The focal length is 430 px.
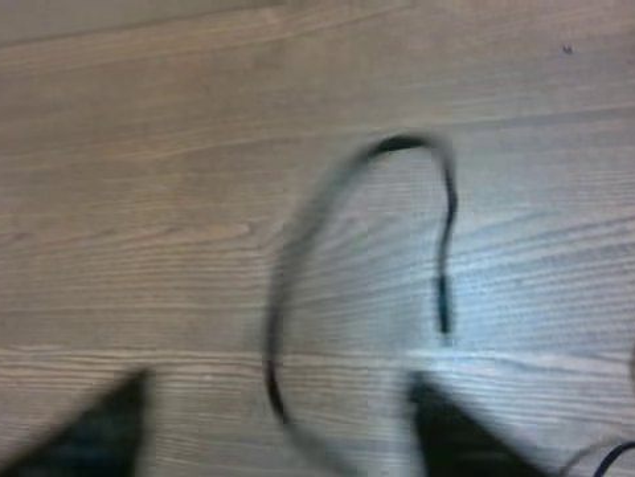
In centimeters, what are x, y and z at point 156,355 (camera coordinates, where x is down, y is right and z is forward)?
(11.3, -15.5, 40.3)

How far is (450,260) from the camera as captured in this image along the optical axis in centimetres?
39.3

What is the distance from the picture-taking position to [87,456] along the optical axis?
0.066 meters

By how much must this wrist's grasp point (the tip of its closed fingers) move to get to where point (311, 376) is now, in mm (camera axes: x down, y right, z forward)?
(89, 2, 287)

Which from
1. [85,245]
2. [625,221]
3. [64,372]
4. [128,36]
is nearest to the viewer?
[625,221]

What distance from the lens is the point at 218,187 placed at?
0.439 metres

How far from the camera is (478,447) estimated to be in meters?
0.068

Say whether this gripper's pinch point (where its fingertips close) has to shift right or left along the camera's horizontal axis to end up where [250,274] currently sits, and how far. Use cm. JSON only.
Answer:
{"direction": "left", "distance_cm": 5.7}

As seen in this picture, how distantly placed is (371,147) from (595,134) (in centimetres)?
20.0

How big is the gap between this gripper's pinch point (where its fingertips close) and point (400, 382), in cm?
30.2

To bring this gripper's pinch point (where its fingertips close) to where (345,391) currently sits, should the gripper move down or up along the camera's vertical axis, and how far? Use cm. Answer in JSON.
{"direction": "down", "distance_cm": 9.9}

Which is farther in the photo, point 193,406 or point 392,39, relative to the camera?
point 392,39

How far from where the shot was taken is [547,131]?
0.412 metres

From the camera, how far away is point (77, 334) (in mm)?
418

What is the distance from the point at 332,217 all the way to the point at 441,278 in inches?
4.45

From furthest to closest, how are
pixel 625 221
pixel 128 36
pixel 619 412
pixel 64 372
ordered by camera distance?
pixel 128 36, pixel 64 372, pixel 625 221, pixel 619 412

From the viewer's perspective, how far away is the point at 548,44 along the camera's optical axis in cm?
43.4

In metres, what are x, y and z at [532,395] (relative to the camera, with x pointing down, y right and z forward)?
(0.127, 0.173, 0.359)

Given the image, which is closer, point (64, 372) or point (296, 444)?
point (296, 444)

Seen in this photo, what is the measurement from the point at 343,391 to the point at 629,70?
1.289 feet

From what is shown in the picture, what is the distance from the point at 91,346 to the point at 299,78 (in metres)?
0.350

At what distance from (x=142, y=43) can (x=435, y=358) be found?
0.476 meters

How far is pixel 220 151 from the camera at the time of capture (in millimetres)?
449

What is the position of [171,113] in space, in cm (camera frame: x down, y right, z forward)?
(-14.0, -16.4, 47.0)

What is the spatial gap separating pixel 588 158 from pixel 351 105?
0.222 metres

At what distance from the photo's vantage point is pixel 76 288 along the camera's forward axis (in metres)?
0.431

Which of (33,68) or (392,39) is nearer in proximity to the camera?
(392,39)
